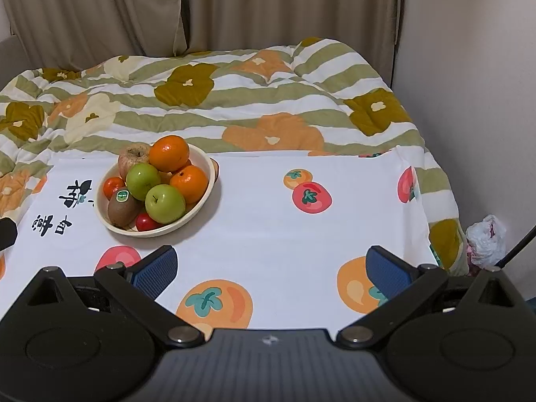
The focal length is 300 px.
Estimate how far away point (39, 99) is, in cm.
103.4
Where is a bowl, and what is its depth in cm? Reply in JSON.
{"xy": [197, 157], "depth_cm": 47.3}
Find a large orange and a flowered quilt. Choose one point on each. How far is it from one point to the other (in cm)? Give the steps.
Large orange: at (170, 151), depth ≈ 40.4 cm
Flowered quilt: at (313, 98), depth ≈ 90.2 cm
Gap in the image plane ≈ 35.5 cm
Depth gap = 90.2 - 40.4 = 49.8 cm
Total distance = sqrt(gap in the image plane^2 + depth gap^2) = sqrt(35.5^2 + 49.8^2) = 61.2 cm
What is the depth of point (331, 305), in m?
0.316
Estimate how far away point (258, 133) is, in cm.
84.3
